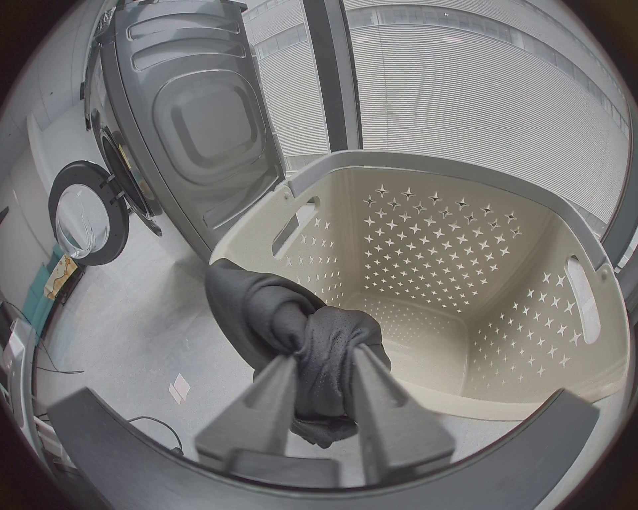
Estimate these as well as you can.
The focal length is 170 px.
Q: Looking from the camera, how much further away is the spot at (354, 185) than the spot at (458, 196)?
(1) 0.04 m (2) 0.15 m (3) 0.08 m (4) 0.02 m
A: 3
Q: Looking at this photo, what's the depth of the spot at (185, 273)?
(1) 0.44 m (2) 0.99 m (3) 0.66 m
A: 3
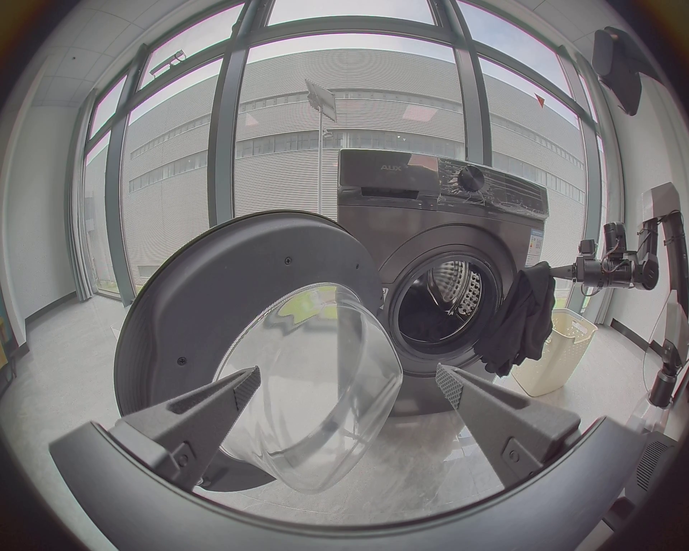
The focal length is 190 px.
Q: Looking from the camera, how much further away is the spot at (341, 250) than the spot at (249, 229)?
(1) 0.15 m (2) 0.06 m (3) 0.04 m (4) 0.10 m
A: 4
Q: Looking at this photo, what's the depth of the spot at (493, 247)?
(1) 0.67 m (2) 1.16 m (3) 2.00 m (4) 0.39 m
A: 4
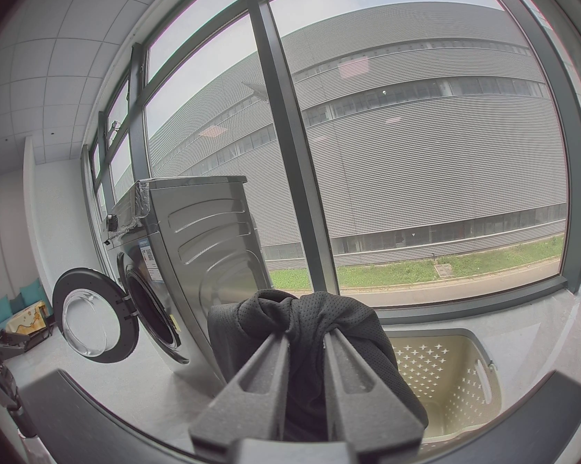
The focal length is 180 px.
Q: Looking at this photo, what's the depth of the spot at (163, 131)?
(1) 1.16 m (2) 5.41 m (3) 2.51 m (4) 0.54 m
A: 1
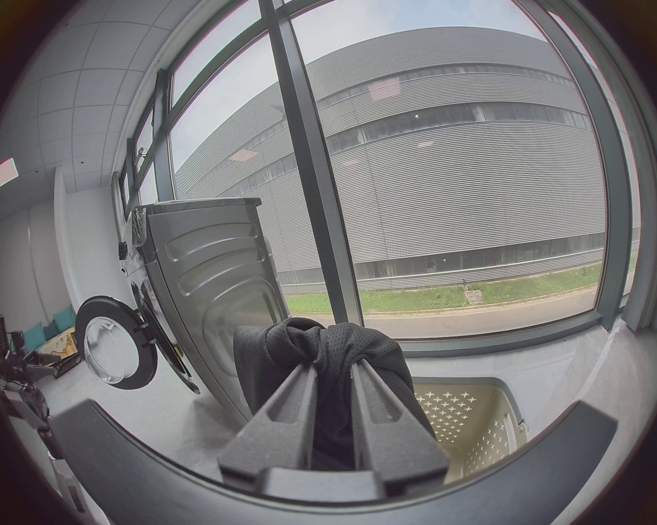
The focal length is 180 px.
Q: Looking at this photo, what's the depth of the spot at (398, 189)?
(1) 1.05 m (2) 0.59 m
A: 2
